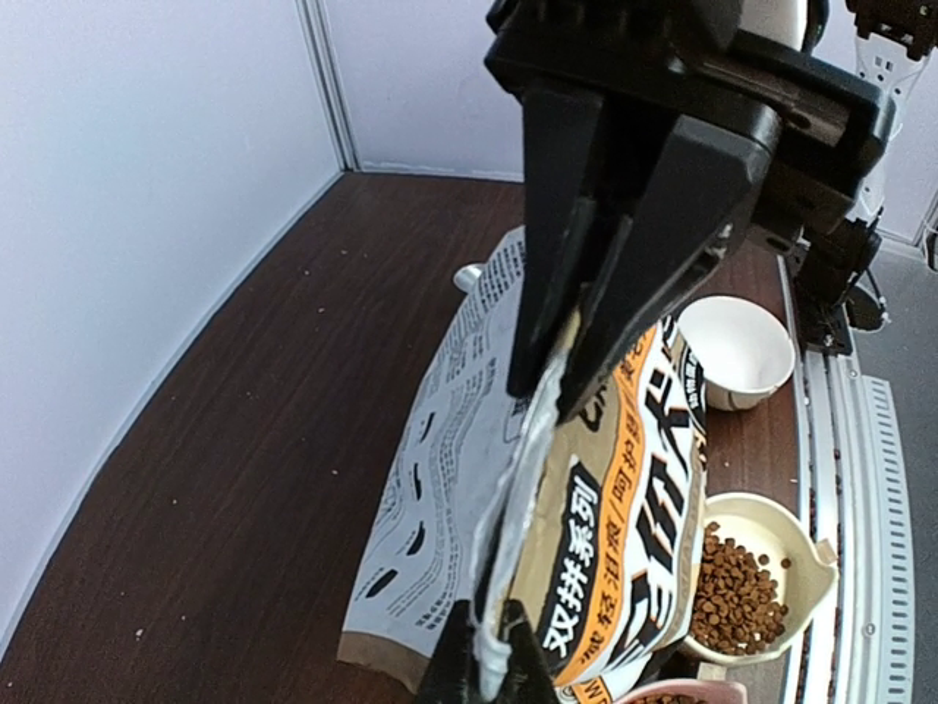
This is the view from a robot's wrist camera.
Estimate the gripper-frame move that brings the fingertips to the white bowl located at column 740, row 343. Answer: right: 10.0 inches, down: 3.0 inches and forward: 14.0 inches
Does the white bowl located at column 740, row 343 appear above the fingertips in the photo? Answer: yes
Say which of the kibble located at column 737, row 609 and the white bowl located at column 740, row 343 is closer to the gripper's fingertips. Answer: the kibble
